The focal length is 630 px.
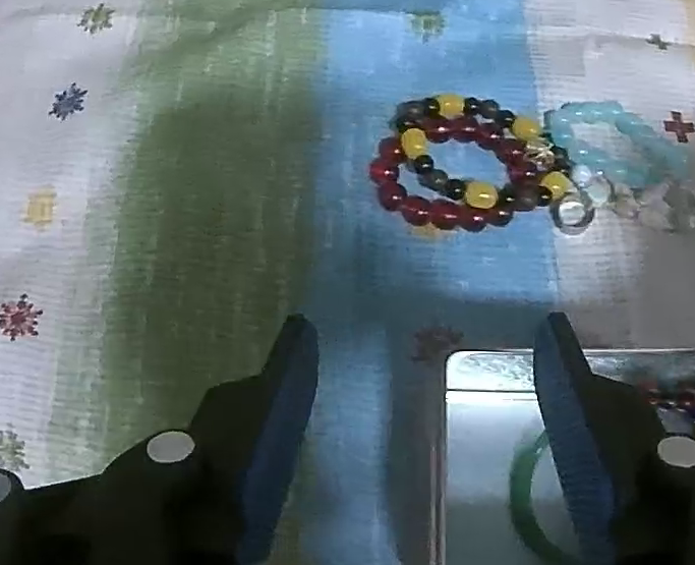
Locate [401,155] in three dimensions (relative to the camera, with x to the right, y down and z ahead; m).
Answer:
(0.026, -0.061, 0.296)

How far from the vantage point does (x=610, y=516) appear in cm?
7.3

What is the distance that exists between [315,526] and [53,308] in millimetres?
145

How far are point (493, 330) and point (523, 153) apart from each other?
92 millimetres

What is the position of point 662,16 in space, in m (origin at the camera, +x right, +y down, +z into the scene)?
(0.196, -0.162, 0.328)

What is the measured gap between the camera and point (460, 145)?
29.9 centimetres

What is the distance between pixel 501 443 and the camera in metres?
0.25

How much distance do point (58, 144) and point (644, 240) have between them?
0.977ft

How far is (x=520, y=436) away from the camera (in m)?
0.25

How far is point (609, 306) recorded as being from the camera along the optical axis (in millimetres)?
273

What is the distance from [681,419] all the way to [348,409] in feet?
0.47

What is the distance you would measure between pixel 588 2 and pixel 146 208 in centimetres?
27.8

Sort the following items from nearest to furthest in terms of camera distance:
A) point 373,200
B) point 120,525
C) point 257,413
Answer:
1. point 120,525
2. point 257,413
3. point 373,200

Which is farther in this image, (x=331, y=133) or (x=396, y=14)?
(x=396, y=14)

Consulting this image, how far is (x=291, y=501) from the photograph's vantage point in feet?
0.79

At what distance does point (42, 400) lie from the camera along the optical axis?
0.25 meters

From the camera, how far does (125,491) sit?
7.7 cm

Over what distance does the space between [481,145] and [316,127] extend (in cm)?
8.2

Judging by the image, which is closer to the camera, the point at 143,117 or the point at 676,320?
the point at 676,320

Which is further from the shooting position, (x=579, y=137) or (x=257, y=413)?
(x=579, y=137)

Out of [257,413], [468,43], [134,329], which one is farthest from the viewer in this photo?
[468,43]

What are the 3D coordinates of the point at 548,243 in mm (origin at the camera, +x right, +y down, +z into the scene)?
(94, -17, 284)

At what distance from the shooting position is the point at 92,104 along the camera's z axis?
0.30m
